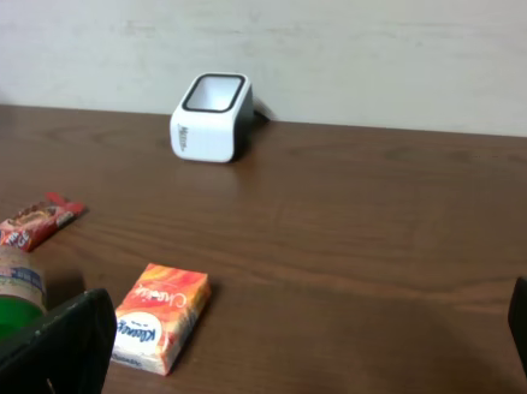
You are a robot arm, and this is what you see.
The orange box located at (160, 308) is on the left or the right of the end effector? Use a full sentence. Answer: The side of the gripper that the orange box located at (160, 308) is on is the left.
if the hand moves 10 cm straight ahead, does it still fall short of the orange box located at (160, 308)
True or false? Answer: true
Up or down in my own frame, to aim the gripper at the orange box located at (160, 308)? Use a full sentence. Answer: In the tool frame, pointing straight at the orange box located at (160, 308) requires the gripper to move down.
